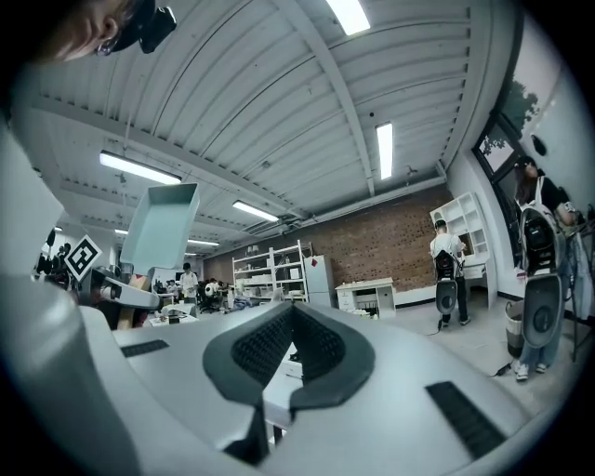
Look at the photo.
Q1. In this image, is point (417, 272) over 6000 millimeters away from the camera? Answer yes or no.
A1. No.

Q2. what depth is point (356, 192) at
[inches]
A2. 134.4 inches, roughly.

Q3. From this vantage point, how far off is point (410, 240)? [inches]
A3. 109.2 inches.

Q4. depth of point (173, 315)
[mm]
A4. It's about 1559 millimeters away.

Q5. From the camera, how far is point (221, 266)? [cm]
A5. Close to 637.2 centimeters.

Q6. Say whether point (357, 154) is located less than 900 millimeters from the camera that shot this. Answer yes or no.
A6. No.

